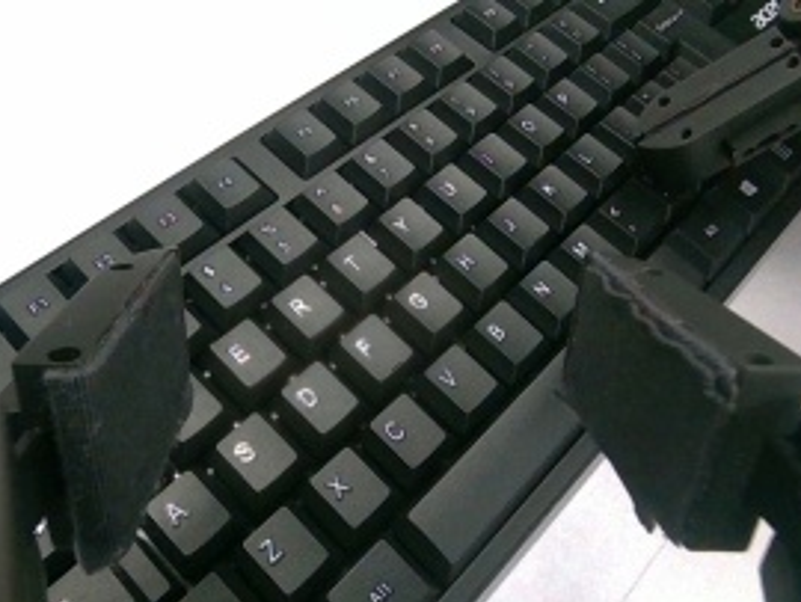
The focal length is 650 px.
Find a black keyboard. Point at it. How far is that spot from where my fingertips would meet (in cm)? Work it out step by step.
Where the fingertips would meet: at (364, 327), depth ≈ 10.8 cm
Black keyboard: at (384, 229), depth ≈ 16.9 cm
Forward = object depth - fingertip depth = 16.9 - 10.8 = 6.1 cm
Right of the fingertips ≈ 0.8 cm
Down from the fingertips ≈ -2.8 cm
Distance = sqrt(forward^2 + right^2 + down^2) = sqrt(6.1^2 + 0.8^2 + (-2.8)^2) = 6.8 cm
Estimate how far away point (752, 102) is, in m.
0.163
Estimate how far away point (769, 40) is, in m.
0.170
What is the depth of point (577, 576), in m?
0.154
